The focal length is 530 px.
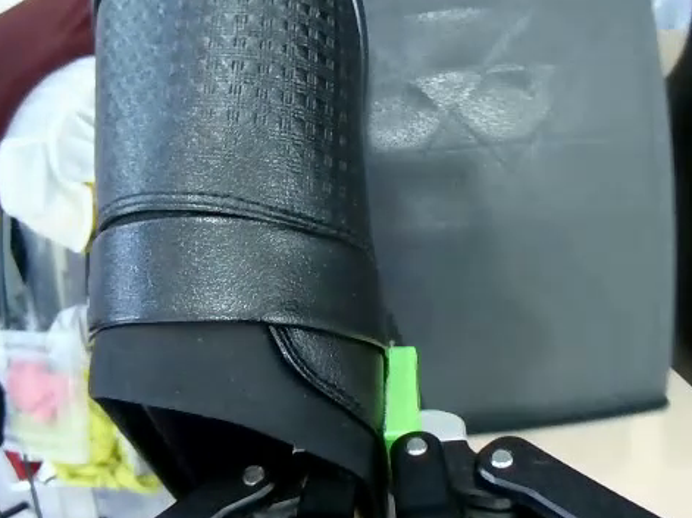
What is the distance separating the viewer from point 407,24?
21.8 cm

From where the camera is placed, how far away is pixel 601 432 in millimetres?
305

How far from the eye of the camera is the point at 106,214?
10.8 cm

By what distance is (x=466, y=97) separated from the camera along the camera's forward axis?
22.1 cm

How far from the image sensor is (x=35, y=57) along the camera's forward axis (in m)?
0.586

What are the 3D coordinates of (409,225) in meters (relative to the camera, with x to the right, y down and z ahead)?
(0.028, -0.015, 0.237)

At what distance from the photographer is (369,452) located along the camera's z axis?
0.106 metres

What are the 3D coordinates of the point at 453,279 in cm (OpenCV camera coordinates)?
(4.9, 1.0, 24.0)

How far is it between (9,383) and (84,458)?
0.962 ft

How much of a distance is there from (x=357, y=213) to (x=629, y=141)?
163 millimetres

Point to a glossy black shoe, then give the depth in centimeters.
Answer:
(229, 141), 10.4 centimeters

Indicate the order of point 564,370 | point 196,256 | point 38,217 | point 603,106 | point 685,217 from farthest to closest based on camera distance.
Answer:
point 38,217, point 685,217, point 564,370, point 603,106, point 196,256

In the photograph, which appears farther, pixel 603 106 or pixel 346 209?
pixel 603 106

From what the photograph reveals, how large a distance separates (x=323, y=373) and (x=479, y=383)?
166 mm

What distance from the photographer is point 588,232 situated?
8.90 inches

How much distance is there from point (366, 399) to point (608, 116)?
0.179 m

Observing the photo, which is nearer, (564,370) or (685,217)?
(564,370)

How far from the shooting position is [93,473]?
1189 millimetres
